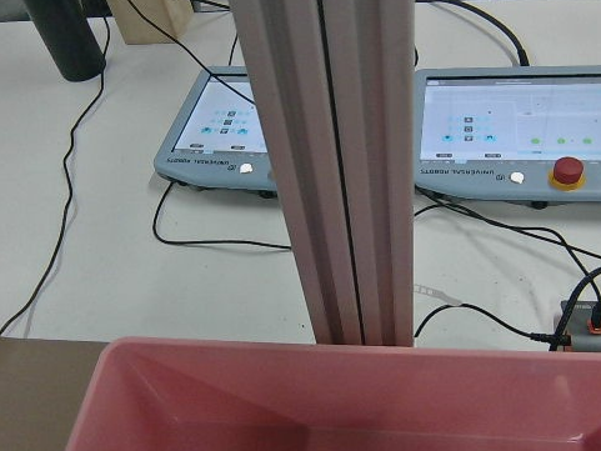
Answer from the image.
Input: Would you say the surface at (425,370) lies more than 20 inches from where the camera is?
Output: No.
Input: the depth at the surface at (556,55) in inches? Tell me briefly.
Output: In this image, the depth of the surface at (556,55) is roughly 31.5 inches.
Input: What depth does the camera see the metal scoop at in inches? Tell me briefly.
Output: I can't answer that: there isn't a metal scoop in the photo.
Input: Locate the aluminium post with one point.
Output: (339,141)
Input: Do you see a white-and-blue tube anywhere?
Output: No.
